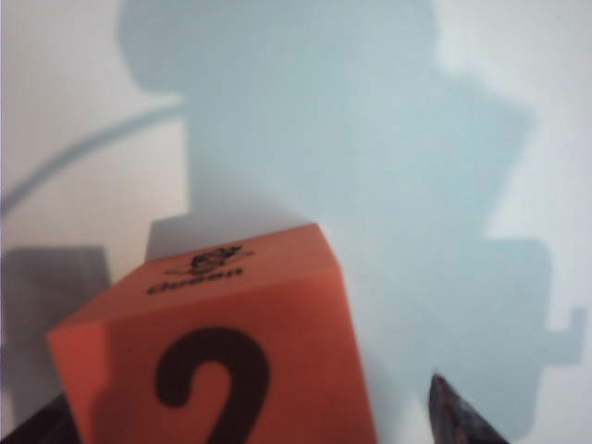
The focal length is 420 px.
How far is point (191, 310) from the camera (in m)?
0.070
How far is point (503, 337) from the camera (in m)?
0.126
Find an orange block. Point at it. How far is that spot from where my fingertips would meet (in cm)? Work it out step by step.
Where the fingertips would meet: at (261, 384), depth ≈ 9.6 cm
Orange block: at (220, 344), depth ≈ 7.1 cm
Forward = object depth - fingertip depth = 7.1 - 9.6 = -2.5 cm
Right of the fingertips ≈ -0.5 cm
Down from the fingertips ≈ -1.6 cm
Distance = sqrt(forward^2 + right^2 + down^2) = sqrt((-2.5)^2 + (-0.5)^2 + (-1.6)^2) = 3.0 cm
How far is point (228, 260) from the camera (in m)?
0.095
